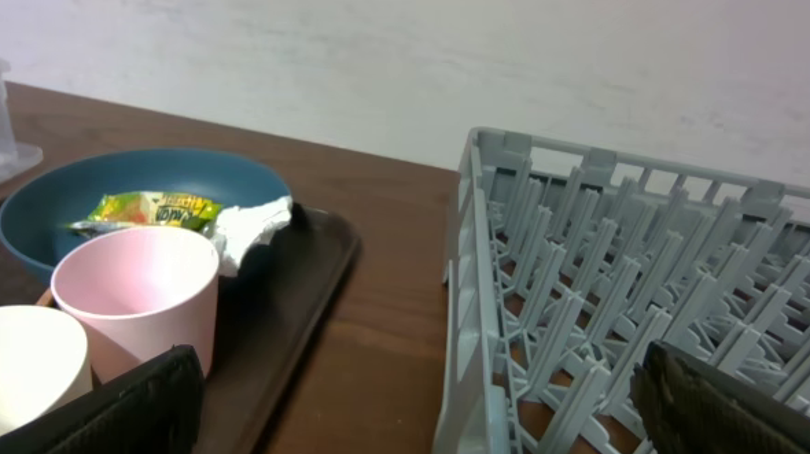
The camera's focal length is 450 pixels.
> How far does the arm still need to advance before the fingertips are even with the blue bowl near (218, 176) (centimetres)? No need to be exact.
The fingertips would come level with the blue bowl after a forward move of 34 centimeters.
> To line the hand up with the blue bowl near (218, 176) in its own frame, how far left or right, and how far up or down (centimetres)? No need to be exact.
The alignment correction needed for the blue bowl near (218, 176) in gripper coordinates is 19 centimeters left and 7 centimeters down.
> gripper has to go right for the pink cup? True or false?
false
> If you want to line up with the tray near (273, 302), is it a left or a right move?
The side of the gripper that the tray near (273, 302) is on is the left.
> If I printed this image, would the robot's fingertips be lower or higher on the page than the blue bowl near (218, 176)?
In the image, the robot's fingertips appear lower than the blue bowl near (218, 176).
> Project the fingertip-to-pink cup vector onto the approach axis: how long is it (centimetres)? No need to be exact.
Along the tool axis, the pink cup sits beyond the tool tip by 14 centimeters.
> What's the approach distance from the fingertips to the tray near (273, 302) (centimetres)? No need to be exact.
Along where the gripper points, the separation between its tips and the tray near (273, 302) is 22 centimeters.
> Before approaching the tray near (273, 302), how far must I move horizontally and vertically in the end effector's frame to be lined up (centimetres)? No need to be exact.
To line the gripper up with the tray near (273, 302) in its own frame, it should move 11 centimeters left and 13 centimeters down.
